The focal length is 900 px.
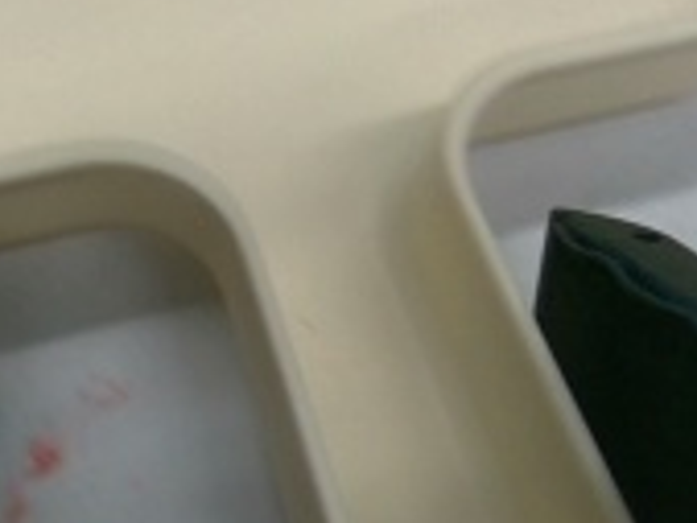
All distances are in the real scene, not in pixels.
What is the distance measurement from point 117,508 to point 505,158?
6.7 centimetres

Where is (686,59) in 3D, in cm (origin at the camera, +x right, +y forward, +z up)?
(4.0, 11.8, 2.4)

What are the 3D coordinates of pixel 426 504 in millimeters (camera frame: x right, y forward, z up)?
(8, 101, -27)

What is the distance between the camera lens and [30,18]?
0.12 metres

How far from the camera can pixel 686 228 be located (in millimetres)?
124

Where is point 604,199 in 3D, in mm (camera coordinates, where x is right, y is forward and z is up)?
(32, 123, 8)

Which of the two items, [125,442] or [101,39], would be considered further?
[101,39]

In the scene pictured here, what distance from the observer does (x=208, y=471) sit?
9.8cm

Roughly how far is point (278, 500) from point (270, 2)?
0.07 meters

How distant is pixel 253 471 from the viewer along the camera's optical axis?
0.10 metres

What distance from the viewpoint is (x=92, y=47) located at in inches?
4.74

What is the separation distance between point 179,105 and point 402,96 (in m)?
0.03

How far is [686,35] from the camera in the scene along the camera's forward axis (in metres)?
0.11

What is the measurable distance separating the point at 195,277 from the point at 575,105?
2.07 inches

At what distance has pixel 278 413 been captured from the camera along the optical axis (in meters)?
0.10

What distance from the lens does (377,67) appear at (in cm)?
12.7

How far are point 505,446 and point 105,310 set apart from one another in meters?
0.05

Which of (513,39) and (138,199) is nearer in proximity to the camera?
(138,199)

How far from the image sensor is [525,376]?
0.336 feet

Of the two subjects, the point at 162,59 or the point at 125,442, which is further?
the point at 162,59

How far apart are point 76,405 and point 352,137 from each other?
0.165 feet
